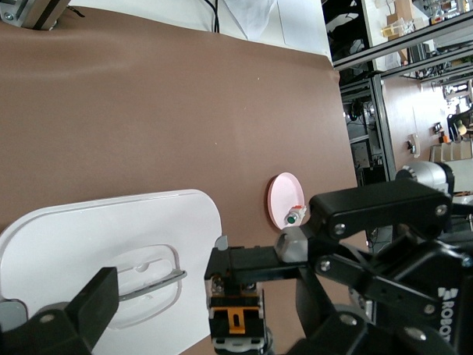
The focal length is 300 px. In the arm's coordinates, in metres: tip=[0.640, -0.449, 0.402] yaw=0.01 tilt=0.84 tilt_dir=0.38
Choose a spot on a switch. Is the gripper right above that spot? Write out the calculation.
Switch: at (239, 312)
Spot straight below the gripper: (206, 285)
Offset right in the picture ≈ 0.009 m
Offset up in the picture ≈ -0.012 m
Picture right, in the arm's axes = (cos(yaw), sin(yaw)) = (cos(0.01), sin(0.01)) = (1.000, 0.010)
Picture up, in the arm's axes = (-sin(yaw), cos(yaw)) = (-0.010, 1.000)
Move = offset right · picture right + offset up · picture up = 0.009 · (1.000, 0.010) + (-0.012) · (-0.010, 1.000) = (0.009, -0.012) m
Target = tip + move = (0.640, -0.449) + (0.009, -0.012) = (0.649, -0.461) m
Length of the move = √(0.009² + (-0.012)²) = 0.015 m
Lined up (within 0.02 m)? 0.015 < 0.02, so yes
